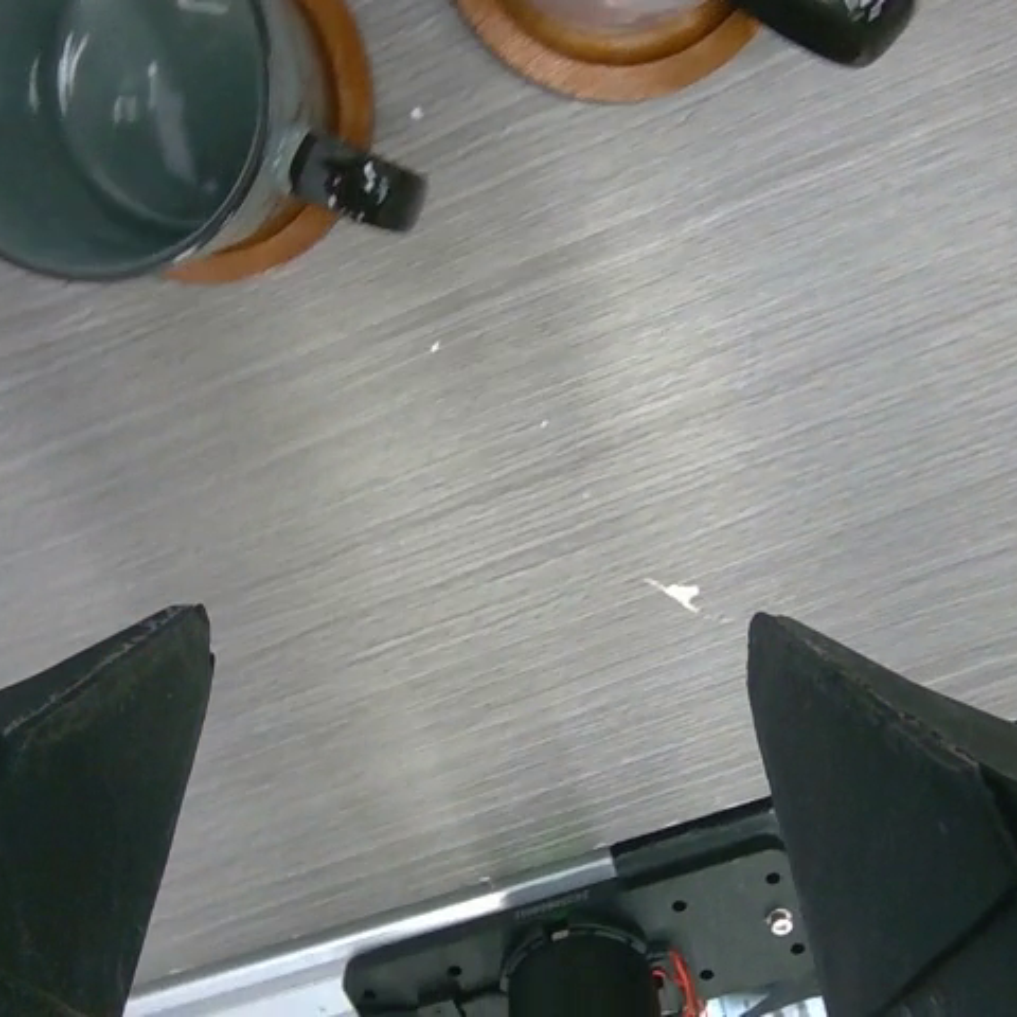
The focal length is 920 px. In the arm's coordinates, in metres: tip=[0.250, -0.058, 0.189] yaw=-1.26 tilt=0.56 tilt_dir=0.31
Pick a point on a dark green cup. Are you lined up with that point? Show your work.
Dark green cup: pixel (92, 128)
Where the gripper would land: (483, 411)
Gap right in the picture ≈ -0.117 m
Gap up in the picture ≈ 0.090 m
Picture right, in the arm's axes = (cos(yaw), sin(yaw)) = (cos(-1.26), sin(-1.26)) = (0.306, -0.952)
Picture up, in the arm's axes = (-sin(yaw), cos(yaw)) = (0.952, 0.306)
Move = gap right * picture right + gap up * picture up = -0.117 * (0.306, -0.952) + 0.090 * (0.952, 0.306) = (0.050, 0.139) m
Goal = tip + move = (0.250, -0.058) + (0.050, 0.139) = (0.300, 0.081) m
Length of the move = sqrt(0.050^2 + 0.139^2) = 0.148 m
Lined up (within 0.02 m)? 0.148 >= 0.02, so no
